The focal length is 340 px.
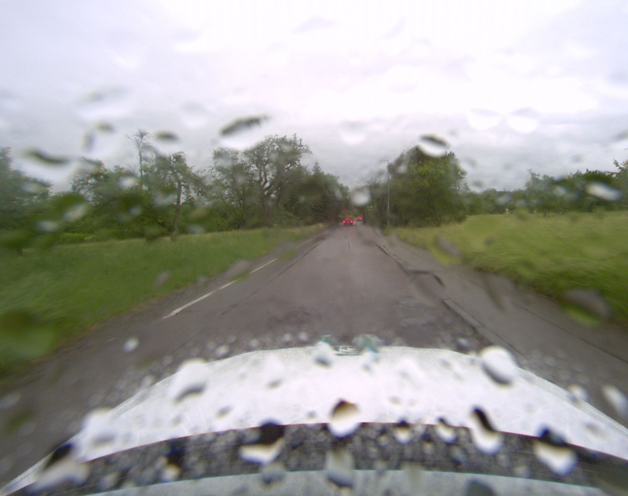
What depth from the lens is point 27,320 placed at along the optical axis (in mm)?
5067

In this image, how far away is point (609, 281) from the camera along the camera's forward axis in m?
4.21

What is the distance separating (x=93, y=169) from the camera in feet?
66.3

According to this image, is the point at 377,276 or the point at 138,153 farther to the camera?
the point at 138,153

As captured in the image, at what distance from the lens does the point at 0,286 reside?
720cm

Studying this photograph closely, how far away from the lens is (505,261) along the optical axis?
6.65m

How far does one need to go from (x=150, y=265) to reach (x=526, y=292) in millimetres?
8908

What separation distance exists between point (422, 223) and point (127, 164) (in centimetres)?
2178

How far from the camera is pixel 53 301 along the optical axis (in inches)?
220

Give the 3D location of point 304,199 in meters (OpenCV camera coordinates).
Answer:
(-1.16, -6.97, 48.41)

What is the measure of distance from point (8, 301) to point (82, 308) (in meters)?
1.49

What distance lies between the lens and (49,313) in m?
5.35

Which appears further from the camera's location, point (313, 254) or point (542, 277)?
point (313, 254)

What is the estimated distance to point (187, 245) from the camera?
522 inches

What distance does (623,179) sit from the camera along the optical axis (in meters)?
27.5

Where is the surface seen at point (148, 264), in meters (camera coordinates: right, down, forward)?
(-4.41, 0.41, 9.63)

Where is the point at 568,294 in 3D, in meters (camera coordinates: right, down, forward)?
(3.99, 0.72, 4.97)

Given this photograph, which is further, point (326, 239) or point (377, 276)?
point (326, 239)

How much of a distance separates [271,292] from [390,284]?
2728 millimetres

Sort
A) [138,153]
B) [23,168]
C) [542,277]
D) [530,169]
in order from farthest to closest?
[530,169] → [138,153] → [23,168] → [542,277]

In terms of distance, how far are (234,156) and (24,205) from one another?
86.2 feet

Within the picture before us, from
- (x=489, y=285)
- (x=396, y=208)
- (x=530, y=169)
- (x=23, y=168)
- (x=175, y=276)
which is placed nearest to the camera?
(x=489, y=285)

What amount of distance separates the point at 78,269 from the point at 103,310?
9.26 feet
